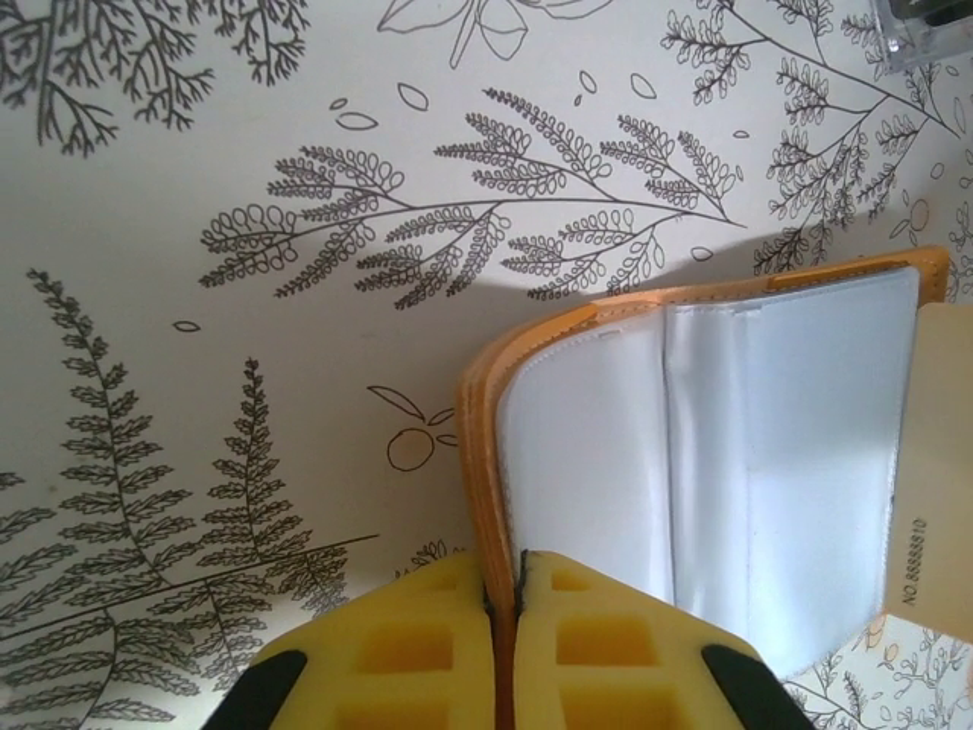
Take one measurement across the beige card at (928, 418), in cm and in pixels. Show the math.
Physical span ≈ 8.1 cm
Opposite edges: (928, 306), (928, 625)
Span in pixels = 625 - 306 = 319 px
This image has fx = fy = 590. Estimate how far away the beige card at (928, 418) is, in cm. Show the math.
Depth = focal length * physical span / span in pixels = 590 * 8.1 / 319 = 15.0 cm
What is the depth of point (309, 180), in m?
0.09
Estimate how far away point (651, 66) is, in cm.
11.4
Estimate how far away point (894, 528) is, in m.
0.15
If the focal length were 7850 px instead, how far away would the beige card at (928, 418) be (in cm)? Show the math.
Depth = focal length * physical span / span in pixels = 7850 * 8.1 / 319 = 199.3 cm
